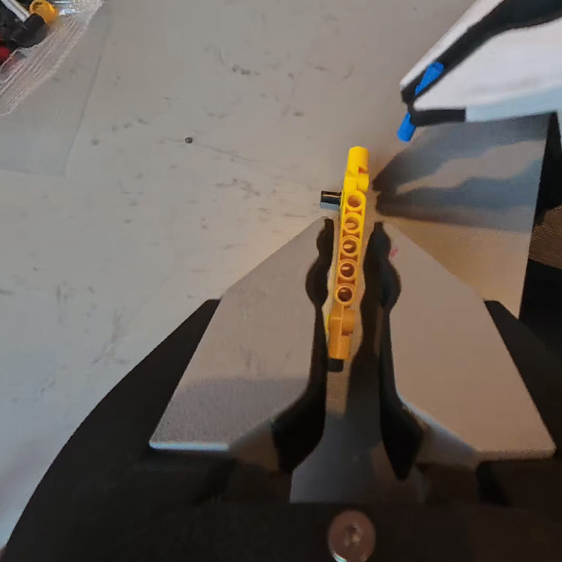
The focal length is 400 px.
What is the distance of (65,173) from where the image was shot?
0.539ft

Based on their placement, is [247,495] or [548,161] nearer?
[247,495]

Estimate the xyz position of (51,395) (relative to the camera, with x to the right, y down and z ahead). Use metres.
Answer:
(-0.073, 0.037, 0.149)

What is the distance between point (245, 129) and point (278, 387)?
12.0cm

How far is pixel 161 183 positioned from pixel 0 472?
106 millimetres

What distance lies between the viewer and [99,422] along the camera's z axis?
3.00 inches

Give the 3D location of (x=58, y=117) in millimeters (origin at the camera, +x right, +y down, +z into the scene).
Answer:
(-83, -64, 169)

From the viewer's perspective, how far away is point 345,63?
0.547ft

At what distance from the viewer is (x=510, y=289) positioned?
0.143 metres

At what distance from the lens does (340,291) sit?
126 mm

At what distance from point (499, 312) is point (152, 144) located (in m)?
0.142

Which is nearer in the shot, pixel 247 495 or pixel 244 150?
pixel 247 495

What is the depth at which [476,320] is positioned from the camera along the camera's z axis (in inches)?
3.24

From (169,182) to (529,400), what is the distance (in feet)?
0.466

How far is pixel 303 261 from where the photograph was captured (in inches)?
4.29

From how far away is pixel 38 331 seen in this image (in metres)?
0.154
